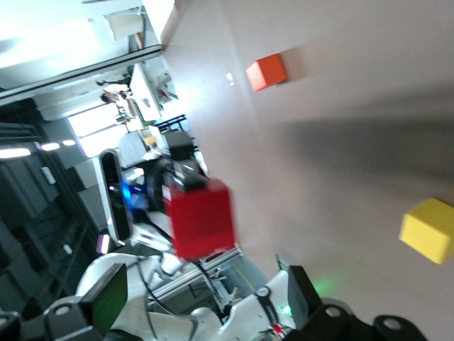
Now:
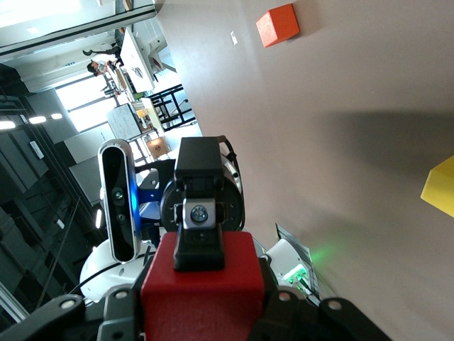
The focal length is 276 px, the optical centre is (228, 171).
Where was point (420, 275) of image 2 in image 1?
[413, 314]
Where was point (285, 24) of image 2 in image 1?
[273, 72]
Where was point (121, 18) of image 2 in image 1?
[132, 57]
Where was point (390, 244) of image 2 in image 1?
[382, 280]
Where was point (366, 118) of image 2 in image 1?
[349, 158]
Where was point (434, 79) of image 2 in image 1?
[404, 127]
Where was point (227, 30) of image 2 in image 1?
[224, 71]
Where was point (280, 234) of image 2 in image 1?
[281, 265]
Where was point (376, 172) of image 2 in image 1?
[363, 209]
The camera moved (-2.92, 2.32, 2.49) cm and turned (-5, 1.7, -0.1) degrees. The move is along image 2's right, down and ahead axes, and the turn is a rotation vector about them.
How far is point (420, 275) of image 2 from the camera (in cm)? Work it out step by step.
Match in image 1: (413, 314)
Lens distortion: small
Without the rotation = (413, 314) rotated by (5, -1.7, 0.1) degrees = (394, 283)
Parallax in x = 394 - 420 = -26 px
Pixels from centre = 394 - 228 = 166 px
Depth = (focal length * move right - pixels from centre * move ahead) / parallax = (276 * (-2.92) - 166 * 2.49) / (-26) = (-805.92 - 413.34) / (-26) = -1219.26 / (-26) = 46.9 cm
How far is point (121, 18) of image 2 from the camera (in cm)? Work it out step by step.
Match in image 1: (132, 57)
Lens distortion: small
Without the rotation = (132, 57) rotated by (5, -1.7, 0.1) degrees = (119, 26)
Parallax in y = 26 - 18 = 8 px, too small to triangulate
Depth ≈ 106.7 cm
